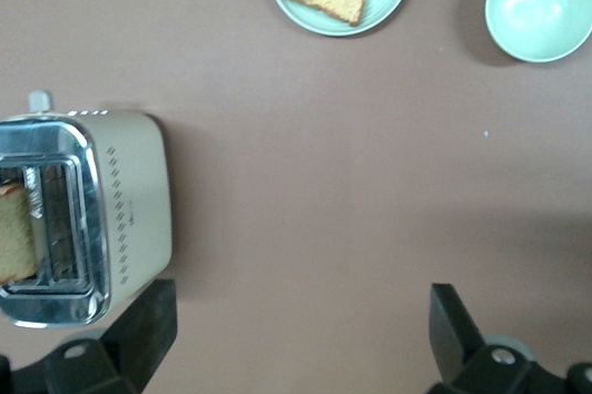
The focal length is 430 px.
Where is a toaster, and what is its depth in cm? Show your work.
Location: (90, 167)
Edges: (67, 114), (80, 325)
Apparent span = sqrt((80 - 67)^2 + (325 - 114)^2) = 211 px
True span: about 25.2 cm
Distance = focal length * true span / apparent span = 430 * 25.2 / 211 = 51.4 cm
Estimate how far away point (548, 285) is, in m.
0.61
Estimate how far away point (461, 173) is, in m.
0.61
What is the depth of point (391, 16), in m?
0.60
